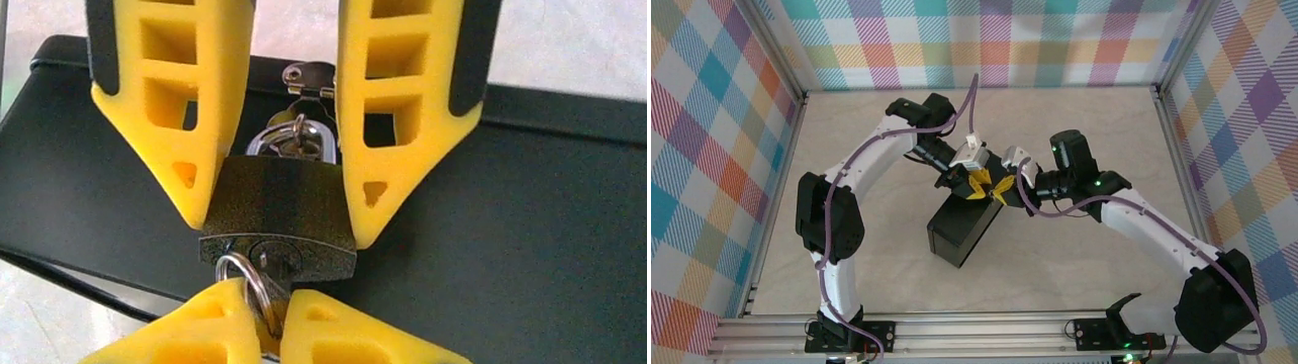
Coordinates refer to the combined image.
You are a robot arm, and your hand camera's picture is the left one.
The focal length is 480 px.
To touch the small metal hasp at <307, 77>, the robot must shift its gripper 0.012 metres right, 0.020 metres up and 0.080 metres forward.
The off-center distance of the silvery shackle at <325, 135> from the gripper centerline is 0.016 metres right.
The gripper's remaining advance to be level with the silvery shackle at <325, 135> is 0.055 metres.
